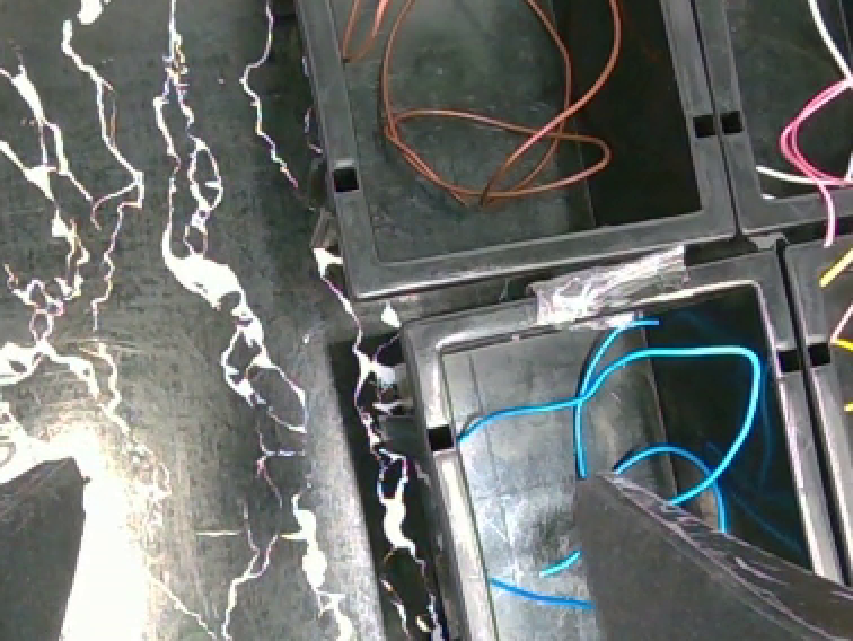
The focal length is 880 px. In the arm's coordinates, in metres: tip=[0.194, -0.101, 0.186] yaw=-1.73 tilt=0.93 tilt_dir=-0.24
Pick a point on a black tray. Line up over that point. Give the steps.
Black tray: at (405, 233)
Spot straight below the gripper: (286, 458)
Offset right in the image ≈ 0.042 m
Offset up in the image ≈ 0.084 m
Image right, in the arm's axes = (cos(yaw), sin(yaw)) = (cos(-1.73), sin(-1.73)) = (-0.159, -0.987)
Image up, in the arm's axes = (-sin(yaw), cos(yaw)) = (0.987, -0.159)
Move = offset right × image right + offset up × image up = 0.042 × (-0.159, -0.987) + 0.084 × (0.987, -0.159) = (0.076, -0.055) m
Goal = tip + move = (0.194, -0.101) + (0.076, -0.055) = (0.270, -0.156) m
Distance to move = √(0.076² + (-0.055)²) = 0.094 m
Lined up already (within 0.02 m)? 0.094 ≥ 0.02, so no
